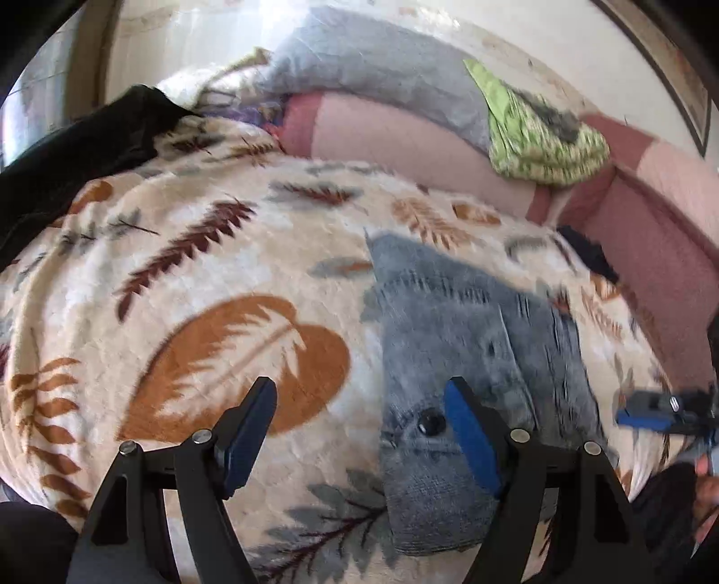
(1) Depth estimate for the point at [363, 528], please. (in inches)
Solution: Roughly 4.3 in from the viewpoint.
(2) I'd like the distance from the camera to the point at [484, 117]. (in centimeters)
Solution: That's 50.7 cm.
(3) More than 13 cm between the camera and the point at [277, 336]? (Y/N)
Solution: Y
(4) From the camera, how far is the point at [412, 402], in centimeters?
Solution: I'd say 13.0 cm.
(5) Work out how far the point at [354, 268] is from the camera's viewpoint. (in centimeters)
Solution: Approximately 26.9 cm.
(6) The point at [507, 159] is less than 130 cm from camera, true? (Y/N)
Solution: Y
